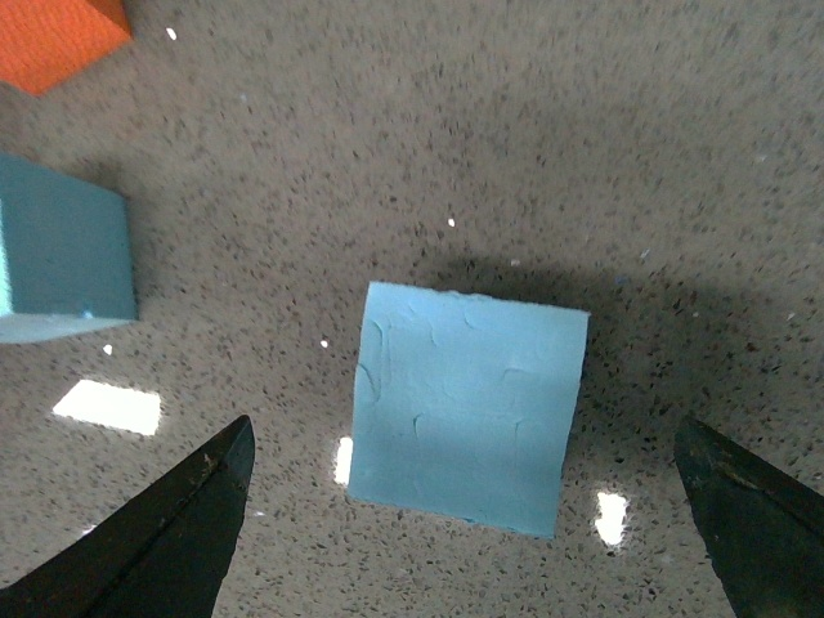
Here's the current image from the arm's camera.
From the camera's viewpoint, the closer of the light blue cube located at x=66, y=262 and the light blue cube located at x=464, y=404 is the light blue cube located at x=464, y=404.
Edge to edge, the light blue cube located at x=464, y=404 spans 5.7 cm.
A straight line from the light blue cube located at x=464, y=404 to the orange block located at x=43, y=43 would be 24.1 cm long.
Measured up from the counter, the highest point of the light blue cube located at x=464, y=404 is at 6.1 cm.
